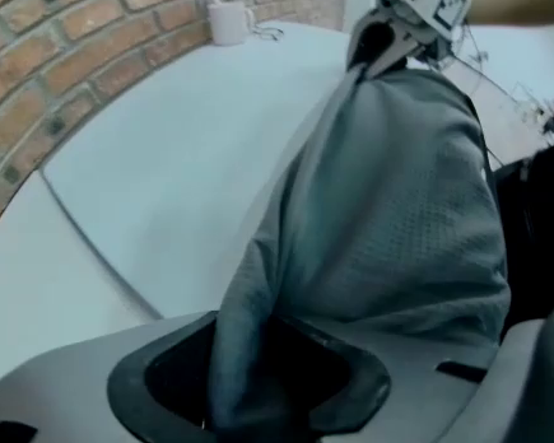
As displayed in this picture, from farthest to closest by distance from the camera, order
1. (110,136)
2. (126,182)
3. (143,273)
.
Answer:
(110,136) > (126,182) > (143,273)

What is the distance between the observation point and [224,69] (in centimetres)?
28.3

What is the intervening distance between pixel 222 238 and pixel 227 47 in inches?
18.02

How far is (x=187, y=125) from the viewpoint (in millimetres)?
209

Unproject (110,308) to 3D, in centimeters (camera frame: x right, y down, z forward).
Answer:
(-13.2, 7.3, 11.2)

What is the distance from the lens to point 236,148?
195mm

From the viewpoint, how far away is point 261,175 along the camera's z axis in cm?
18.1

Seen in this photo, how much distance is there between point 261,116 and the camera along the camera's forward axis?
222 millimetres

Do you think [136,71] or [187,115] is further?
[136,71]

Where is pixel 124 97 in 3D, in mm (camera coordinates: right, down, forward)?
(-269, -231, 243)

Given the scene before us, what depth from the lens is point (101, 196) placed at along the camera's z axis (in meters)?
0.156

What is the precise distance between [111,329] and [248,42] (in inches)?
22.73

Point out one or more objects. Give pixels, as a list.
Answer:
- cloth (394,203)

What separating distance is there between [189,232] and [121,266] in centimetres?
6.9

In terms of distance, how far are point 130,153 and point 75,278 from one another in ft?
0.511

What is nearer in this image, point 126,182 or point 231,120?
point 126,182

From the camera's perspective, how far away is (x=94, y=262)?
0.412 feet

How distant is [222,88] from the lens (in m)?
0.251
